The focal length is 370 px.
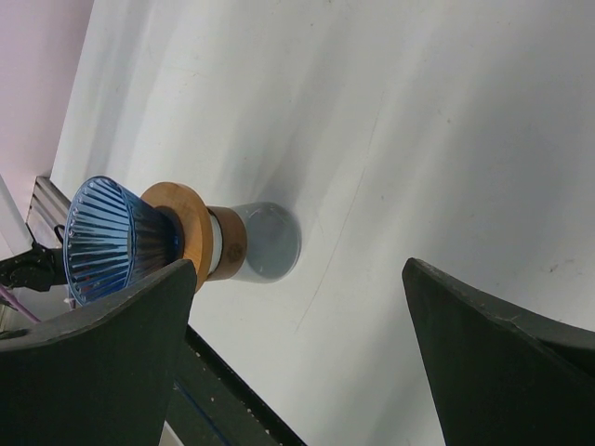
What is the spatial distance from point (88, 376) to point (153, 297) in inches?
1.34

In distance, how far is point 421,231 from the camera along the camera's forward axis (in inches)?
12.47

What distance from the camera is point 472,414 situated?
91 mm

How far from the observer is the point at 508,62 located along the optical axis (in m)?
0.28

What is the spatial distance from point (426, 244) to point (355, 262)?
0.229 feet

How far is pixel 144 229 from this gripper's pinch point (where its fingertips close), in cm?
13.9

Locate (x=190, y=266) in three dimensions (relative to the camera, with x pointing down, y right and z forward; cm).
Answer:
(1.6, -4.5, 14.5)

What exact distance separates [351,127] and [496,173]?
140mm

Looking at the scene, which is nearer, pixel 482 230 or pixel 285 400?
pixel 482 230

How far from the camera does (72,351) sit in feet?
0.23

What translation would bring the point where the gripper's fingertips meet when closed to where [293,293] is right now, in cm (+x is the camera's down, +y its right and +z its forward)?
(5.6, -0.8, 24.3)

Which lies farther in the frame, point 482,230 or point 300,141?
point 300,141

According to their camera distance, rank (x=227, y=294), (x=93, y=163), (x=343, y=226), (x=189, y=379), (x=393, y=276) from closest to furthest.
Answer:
(x=393, y=276) < (x=343, y=226) < (x=227, y=294) < (x=189, y=379) < (x=93, y=163)

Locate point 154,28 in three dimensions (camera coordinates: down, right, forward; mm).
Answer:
(-310, -231, 566)

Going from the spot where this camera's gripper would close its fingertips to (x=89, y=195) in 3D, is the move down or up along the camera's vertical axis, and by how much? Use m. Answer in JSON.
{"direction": "up", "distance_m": 0.039}

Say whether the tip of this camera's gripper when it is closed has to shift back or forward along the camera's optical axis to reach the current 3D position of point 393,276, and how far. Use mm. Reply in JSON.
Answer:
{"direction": "forward", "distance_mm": 180}

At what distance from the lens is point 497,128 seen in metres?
0.29

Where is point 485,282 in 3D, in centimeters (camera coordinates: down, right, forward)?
(4.6, 14.6, 28.6)

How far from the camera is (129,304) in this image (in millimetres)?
96

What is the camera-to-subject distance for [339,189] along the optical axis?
1.196 ft

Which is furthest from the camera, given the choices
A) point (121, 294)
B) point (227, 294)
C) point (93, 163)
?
point (93, 163)

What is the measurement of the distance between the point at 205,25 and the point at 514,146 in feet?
1.39

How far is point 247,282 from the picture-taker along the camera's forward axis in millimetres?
431

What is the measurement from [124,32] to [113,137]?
0.18 metres

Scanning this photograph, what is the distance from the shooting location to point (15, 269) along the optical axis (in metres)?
0.52

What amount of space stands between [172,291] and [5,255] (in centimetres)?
53.9

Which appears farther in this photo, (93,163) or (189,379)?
(93,163)
